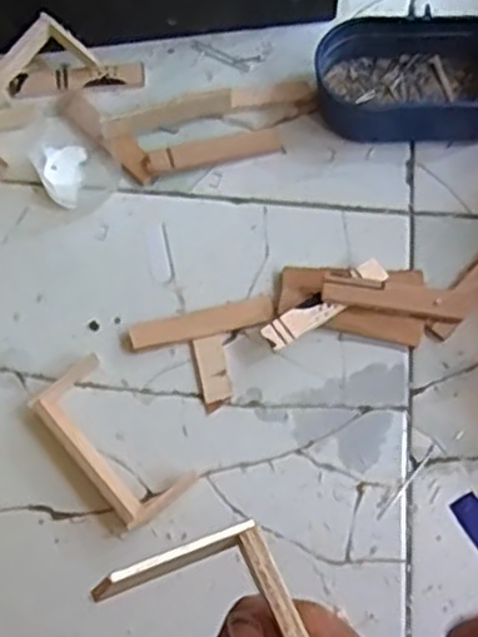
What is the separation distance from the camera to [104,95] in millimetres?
610

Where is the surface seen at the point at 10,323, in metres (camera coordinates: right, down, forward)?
(-0.155, 0.003, 0.550)

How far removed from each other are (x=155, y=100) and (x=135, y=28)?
0.06 m

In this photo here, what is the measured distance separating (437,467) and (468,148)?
238 mm

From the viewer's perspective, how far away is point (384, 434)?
523 millimetres

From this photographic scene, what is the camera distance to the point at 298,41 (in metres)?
0.63

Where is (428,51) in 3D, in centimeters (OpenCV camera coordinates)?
(14.8, -20.7, 62.5)

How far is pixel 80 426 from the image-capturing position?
525mm

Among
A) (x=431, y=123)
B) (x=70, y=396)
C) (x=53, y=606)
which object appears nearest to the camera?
(x=53, y=606)

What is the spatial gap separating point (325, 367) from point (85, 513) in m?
0.18

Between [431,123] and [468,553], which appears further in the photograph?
[431,123]

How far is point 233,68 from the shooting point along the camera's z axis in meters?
0.62

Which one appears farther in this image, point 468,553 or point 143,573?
point 468,553

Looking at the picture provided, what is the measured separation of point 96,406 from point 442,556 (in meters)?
0.24

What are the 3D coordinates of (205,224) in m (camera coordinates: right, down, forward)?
(-0.024, -0.067, 0.577)

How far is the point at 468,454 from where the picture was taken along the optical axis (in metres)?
0.52

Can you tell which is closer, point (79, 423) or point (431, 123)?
point (79, 423)

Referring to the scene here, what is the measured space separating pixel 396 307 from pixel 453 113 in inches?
6.04

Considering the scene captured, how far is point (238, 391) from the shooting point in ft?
1.75

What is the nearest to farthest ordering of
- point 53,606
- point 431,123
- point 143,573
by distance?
1. point 143,573
2. point 53,606
3. point 431,123

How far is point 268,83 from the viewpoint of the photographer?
615 millimetres

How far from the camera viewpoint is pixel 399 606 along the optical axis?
484mm

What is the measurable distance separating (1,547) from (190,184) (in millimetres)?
277
